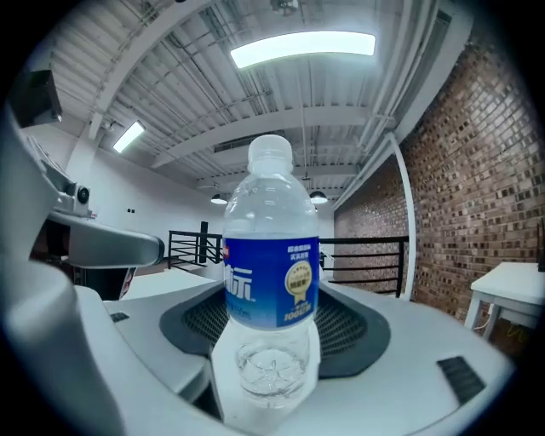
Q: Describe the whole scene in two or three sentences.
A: A clear plastic bottle with a blue label stands upright in the middle of a wide fisheye view, with pale grey robot parts around it. Behind it is an indoor space with a dark railing, a white wall on the left and a brick wall on the right. Bright lights hang from a white ceiling with exposed beams and pipes.
Q: If I'm looking through this camera, how far away is the point at 158,163 in metres? Round it.
A: The camera is 2.5 metres from the point at 158,163.
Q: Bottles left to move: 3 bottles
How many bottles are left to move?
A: 3 bottles
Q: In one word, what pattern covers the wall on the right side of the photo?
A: Brick
Q: what depth is the point at 186,218 at
I need it in metres. Round it.
A: 3.9 metres.
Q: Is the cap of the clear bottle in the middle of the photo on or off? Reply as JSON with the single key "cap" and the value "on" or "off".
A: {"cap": "on"}
